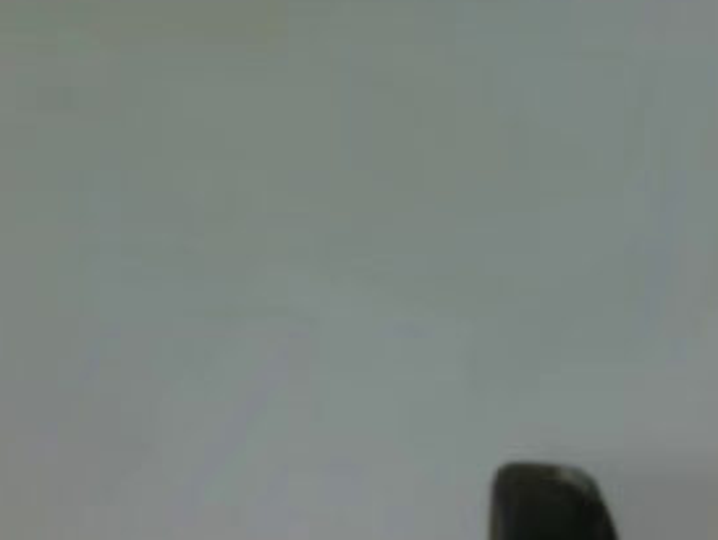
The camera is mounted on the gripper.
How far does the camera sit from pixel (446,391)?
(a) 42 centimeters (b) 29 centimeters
(a) 42 centimeters
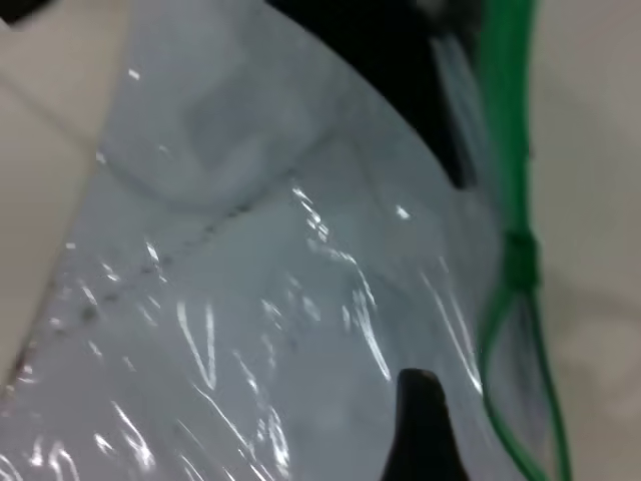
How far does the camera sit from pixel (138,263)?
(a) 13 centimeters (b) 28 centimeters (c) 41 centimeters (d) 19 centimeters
(b) 28 centimeters
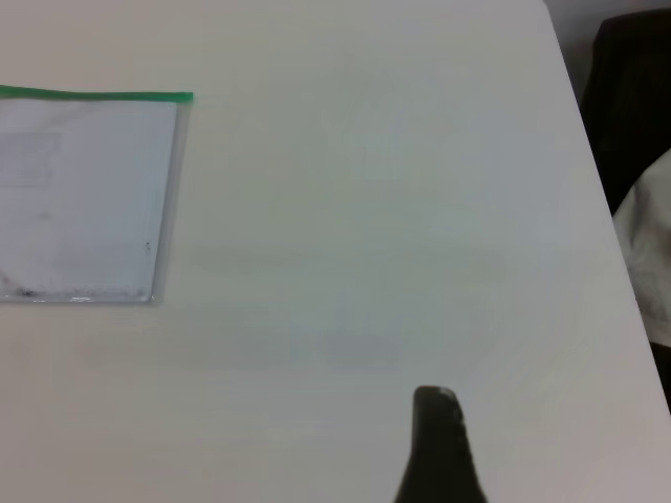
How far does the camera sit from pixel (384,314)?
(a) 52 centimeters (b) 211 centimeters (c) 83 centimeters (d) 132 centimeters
(a) 52 centimeters
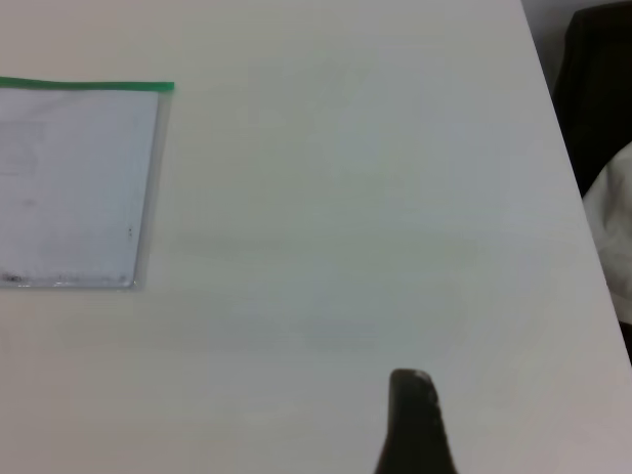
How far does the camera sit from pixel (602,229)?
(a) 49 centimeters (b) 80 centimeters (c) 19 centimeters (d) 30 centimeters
(b) 80 centimeters
